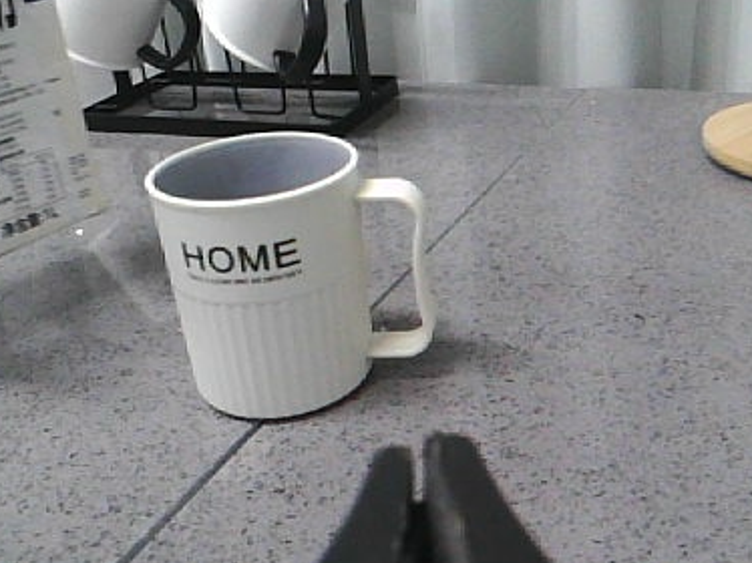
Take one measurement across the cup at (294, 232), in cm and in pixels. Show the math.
True size ~ 11.5 cm
Edge pixels: (269, 133), (337, 400)
Size in pixels = sqrt((337 - 269)**2 + (400 - 133)**2) = 276 px
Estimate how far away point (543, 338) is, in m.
0.441
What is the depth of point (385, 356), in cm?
41.6
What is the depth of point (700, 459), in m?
0.357
